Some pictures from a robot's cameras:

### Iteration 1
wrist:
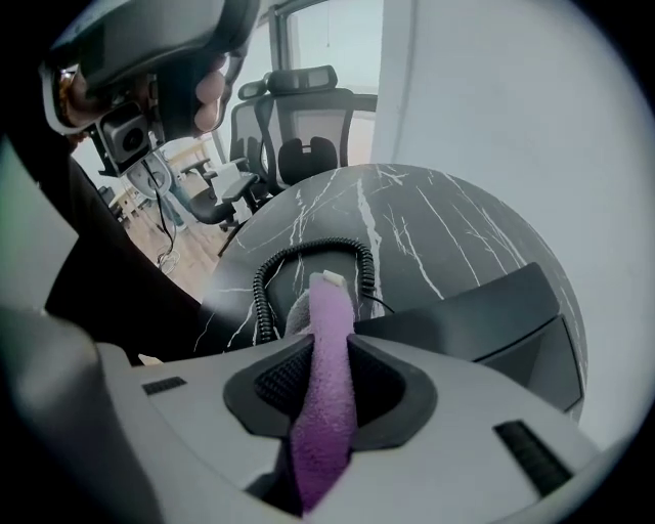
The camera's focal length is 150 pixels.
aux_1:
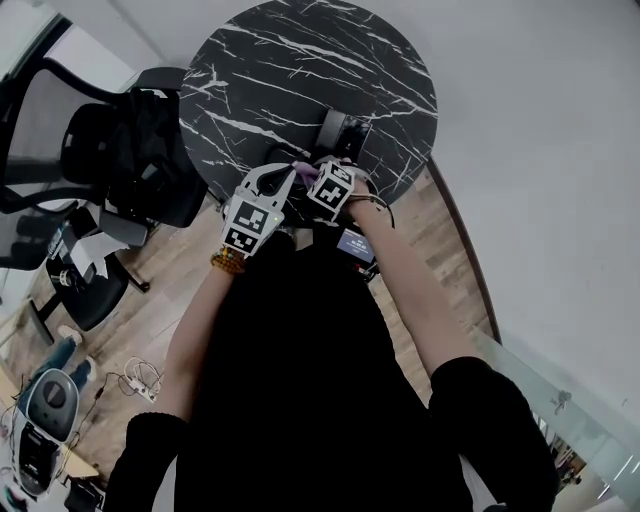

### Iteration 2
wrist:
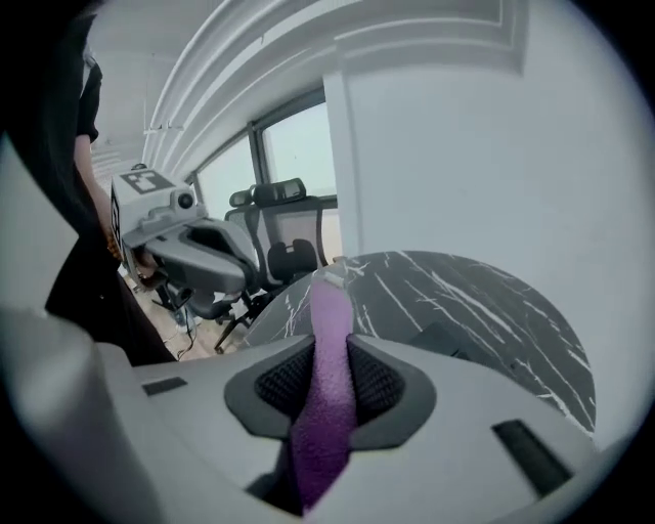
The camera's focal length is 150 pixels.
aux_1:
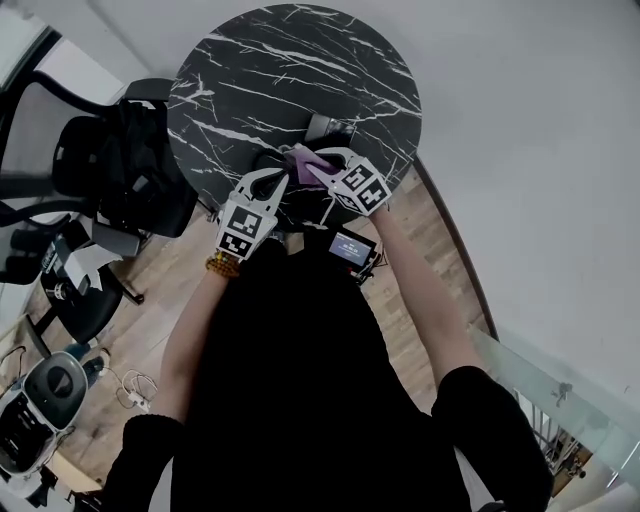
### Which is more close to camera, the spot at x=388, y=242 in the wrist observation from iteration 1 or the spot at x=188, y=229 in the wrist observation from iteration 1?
The spot at x=388, y=242 in the wrist observation from iteration 1.

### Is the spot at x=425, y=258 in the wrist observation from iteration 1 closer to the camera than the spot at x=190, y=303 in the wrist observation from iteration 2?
Yes.

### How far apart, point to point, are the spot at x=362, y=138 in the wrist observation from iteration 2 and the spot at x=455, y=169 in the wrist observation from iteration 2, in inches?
Approx. 18.5 in.

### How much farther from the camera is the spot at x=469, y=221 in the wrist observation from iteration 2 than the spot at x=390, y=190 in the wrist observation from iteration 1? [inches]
11.0 in.

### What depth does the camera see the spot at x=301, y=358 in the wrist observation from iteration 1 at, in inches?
Approx. 3.4 in.

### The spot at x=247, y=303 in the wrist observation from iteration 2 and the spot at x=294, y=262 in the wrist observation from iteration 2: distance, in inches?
Approx. 15.2 in.

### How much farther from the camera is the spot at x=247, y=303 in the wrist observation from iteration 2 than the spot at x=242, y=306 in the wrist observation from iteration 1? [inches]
22.8 in.

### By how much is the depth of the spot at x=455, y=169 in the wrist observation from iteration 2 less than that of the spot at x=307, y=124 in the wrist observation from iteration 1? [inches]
4.5 in.

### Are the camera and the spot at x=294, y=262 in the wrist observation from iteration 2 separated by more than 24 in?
Yes.

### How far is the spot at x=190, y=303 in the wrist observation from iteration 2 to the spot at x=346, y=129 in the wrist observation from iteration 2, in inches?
Approx. 57.0 in.

